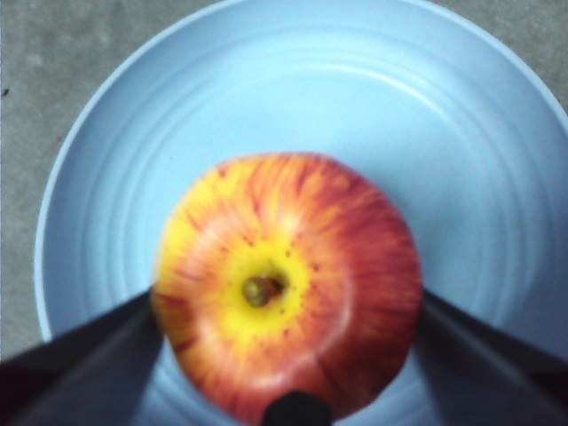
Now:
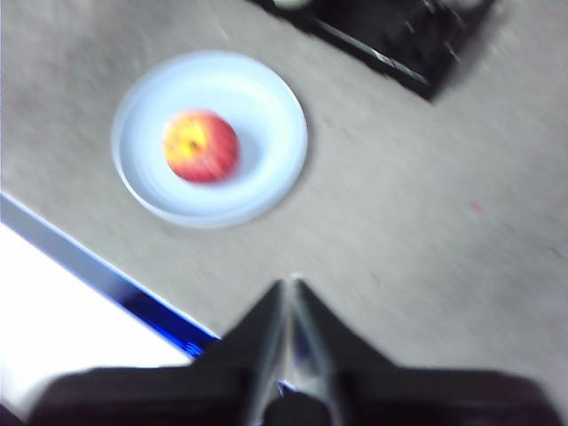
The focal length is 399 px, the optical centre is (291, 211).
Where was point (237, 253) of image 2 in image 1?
out of view
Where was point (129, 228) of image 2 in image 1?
out of view
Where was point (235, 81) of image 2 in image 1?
[346, 51]
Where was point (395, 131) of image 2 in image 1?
out of view
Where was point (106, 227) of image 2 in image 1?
out of view
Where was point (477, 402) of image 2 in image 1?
on the gripper
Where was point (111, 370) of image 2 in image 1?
on the gripper
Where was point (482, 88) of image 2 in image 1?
out of view
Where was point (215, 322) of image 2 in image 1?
out of view
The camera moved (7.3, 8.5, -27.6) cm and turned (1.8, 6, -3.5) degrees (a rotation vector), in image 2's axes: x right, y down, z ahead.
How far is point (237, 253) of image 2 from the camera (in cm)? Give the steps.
In image 1: out of view, so can't triangulate
Depth by eye ≈ 40.6 cm
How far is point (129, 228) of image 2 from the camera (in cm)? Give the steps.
In image 1: out of view, so can't triangulate
Depth by eye ≈ 41.1 cm
